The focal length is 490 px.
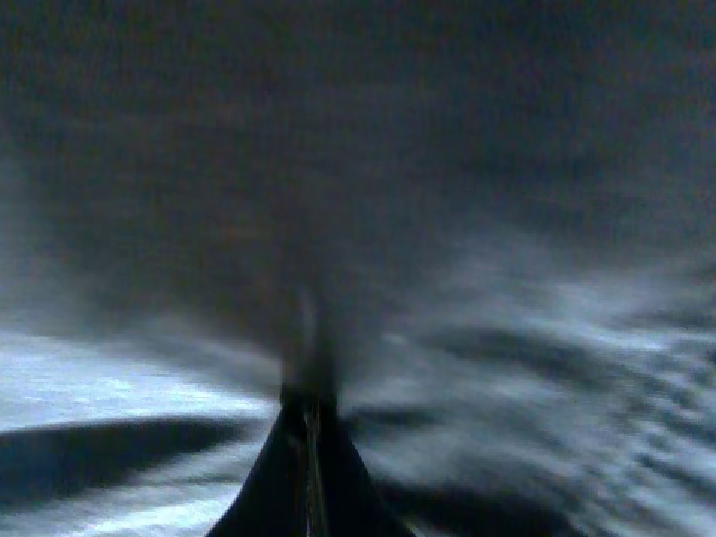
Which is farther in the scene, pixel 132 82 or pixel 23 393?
pixel 23 393

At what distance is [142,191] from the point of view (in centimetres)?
7.4

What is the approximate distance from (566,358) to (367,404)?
4.4 cm

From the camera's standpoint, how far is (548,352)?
0.358 feet

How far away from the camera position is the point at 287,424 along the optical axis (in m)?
0.084

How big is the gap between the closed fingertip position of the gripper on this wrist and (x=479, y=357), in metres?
0.041

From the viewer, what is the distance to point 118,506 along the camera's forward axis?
114mm

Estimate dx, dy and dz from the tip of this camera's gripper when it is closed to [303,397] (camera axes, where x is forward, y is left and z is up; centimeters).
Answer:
(1.0, 0.2, 0.7)

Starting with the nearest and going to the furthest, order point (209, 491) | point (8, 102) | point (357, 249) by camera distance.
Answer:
point (8, 102) → point (357, 249) → point (209, 491)

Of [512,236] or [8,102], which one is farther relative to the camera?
[512,236]

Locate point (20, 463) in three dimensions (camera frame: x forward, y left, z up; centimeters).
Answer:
(10.2, 7.7, -4.5)

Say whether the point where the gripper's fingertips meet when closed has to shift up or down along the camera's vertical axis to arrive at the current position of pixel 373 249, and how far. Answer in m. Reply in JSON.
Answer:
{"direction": "up", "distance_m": 0.038}

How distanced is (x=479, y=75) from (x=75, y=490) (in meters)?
0.124

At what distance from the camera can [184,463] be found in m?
0.109

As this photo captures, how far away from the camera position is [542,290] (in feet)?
0.324

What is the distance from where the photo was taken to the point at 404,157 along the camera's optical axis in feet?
0.254

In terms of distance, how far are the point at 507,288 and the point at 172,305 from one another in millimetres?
64

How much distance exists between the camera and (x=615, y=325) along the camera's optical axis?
0.106 m

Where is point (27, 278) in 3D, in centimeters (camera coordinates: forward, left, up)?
(7.9, 5.8, -0.2)

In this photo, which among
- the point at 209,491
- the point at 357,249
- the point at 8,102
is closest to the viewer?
the point at 8,102

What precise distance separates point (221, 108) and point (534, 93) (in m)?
0.046

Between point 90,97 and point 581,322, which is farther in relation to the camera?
point 581,322

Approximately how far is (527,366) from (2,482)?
124 mm

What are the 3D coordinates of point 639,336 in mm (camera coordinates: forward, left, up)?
(108, -59, -14)

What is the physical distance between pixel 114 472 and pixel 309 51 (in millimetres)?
101

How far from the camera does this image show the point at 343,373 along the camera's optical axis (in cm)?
10.3

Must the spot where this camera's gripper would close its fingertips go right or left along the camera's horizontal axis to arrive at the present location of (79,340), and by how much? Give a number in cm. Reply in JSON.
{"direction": "left", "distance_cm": 4.3}
